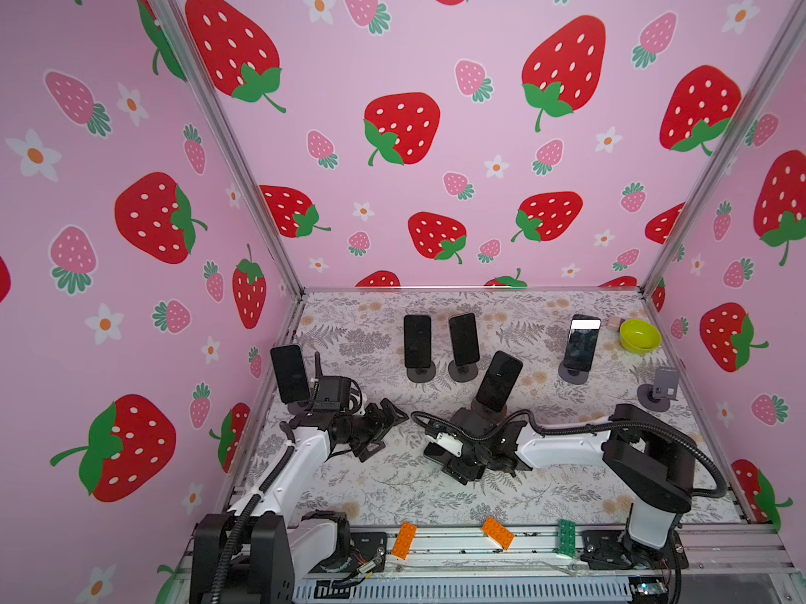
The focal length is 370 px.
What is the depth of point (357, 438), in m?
0.730
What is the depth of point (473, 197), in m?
1.021
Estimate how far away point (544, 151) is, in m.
0.924
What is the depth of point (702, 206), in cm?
99.7
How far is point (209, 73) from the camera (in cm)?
78.0
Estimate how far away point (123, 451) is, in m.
0.616
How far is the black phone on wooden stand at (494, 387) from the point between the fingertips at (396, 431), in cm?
30.9
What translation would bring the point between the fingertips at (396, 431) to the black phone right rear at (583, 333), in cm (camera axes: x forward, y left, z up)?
11.1, -47.3, 22.4
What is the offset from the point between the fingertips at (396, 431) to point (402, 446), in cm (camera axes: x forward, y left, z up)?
4.8, -0.9, -5.2
